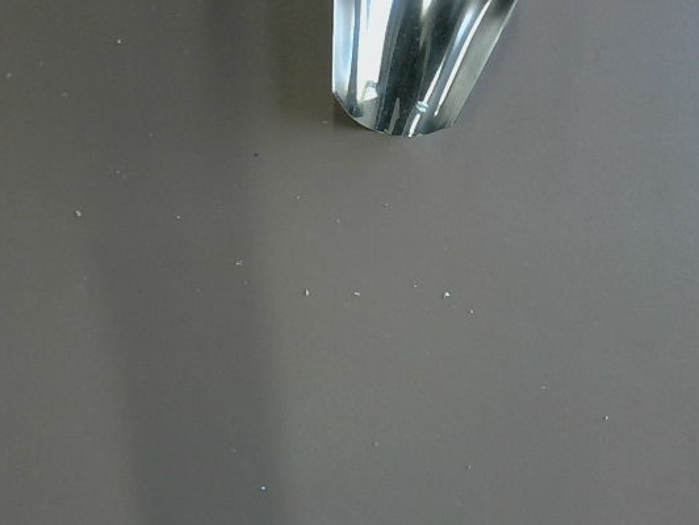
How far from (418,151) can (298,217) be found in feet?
0.257

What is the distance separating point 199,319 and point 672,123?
0.295 metres

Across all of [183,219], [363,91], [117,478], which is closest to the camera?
[363,91]

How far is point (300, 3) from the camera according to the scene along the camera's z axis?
1.093 ft

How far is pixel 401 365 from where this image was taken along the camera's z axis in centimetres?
36.5

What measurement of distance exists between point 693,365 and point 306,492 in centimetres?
24.5

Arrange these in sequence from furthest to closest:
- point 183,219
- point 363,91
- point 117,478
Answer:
point 117,478
point 183,219
point 363,91

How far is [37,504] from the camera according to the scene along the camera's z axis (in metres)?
0.377

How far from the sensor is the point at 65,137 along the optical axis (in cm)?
34.4

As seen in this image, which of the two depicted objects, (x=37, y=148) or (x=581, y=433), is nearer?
(x=37, y=148)

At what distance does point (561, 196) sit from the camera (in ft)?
1.147

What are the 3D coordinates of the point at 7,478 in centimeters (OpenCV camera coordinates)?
(-20.9, 13.2, 37.5)

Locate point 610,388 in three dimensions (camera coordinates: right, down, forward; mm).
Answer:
(157, 76, 367)

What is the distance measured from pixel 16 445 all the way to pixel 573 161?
14.63 inches

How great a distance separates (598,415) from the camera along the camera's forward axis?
370mm

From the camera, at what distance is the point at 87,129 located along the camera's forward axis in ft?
1.126

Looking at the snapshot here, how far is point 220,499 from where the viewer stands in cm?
37.7

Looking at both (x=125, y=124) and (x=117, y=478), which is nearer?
(x=125, y=124)

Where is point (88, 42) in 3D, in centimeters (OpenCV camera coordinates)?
(-14.6, -12.3, 33.6)

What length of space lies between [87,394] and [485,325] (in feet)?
0.791

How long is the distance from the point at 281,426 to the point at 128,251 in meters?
0.138

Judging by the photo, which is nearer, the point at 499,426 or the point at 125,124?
the point at 125,124

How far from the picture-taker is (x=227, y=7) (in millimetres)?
333
